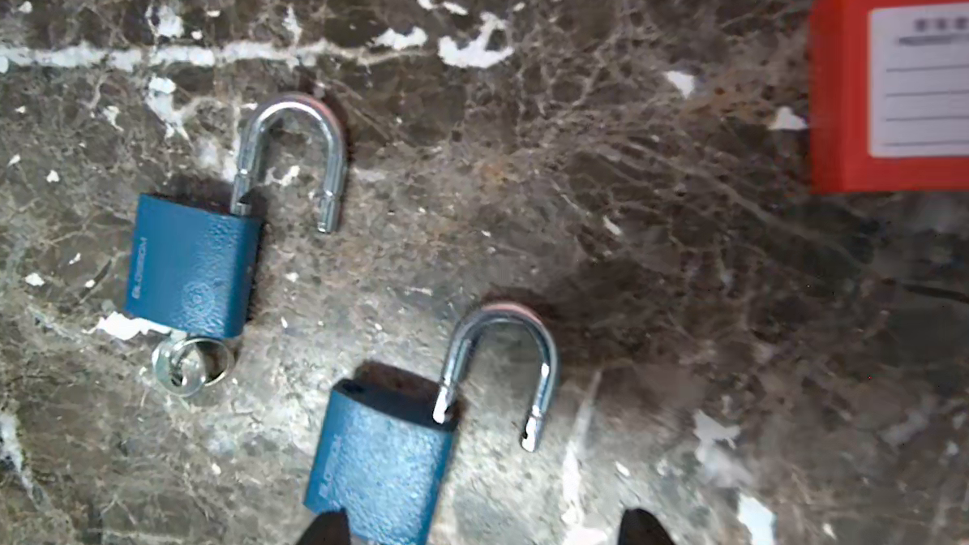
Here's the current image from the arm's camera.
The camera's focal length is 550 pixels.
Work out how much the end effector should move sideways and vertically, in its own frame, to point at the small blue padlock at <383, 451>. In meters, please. Left: 0.024 meters / down: 0.031 meters
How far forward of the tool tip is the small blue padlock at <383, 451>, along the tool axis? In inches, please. 1.8 inches
